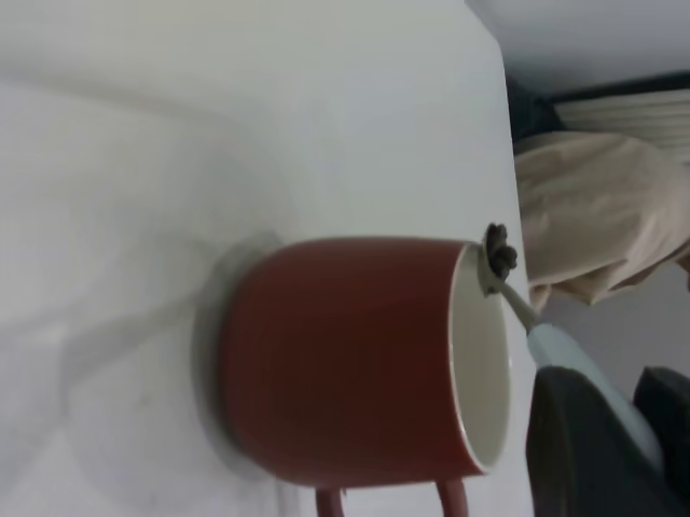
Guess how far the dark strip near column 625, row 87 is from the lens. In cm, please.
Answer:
Looks like 115.4 cm.
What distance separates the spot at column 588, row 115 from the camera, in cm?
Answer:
The camera is 117.8 cm from the spot at column 588, row 115.
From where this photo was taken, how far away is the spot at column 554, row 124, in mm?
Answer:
It's about 1056 mm away.
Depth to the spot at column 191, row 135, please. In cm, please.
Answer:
Around 23.5 cm.
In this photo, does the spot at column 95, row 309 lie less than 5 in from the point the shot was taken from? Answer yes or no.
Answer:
No.
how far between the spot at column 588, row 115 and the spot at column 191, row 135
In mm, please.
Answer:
Approximately 1078 mm.
